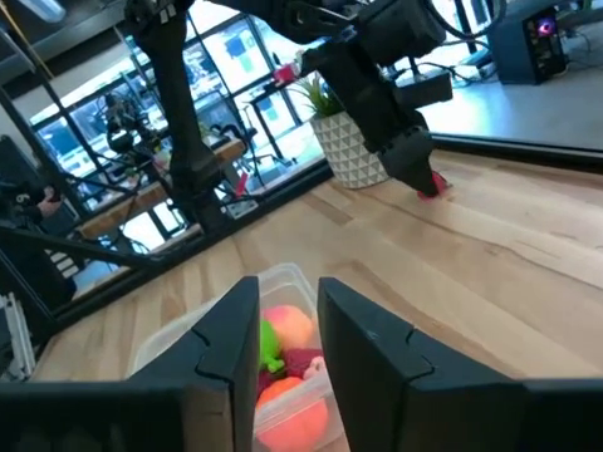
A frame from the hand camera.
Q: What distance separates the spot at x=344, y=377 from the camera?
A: About 8.6 centimetres.
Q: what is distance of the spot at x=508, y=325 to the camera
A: About 31.1 centimetres.
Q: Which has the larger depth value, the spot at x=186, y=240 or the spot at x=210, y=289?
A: The spot at x=186, y=240.
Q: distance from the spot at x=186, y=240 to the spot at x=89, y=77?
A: About 324.0 centimetres.
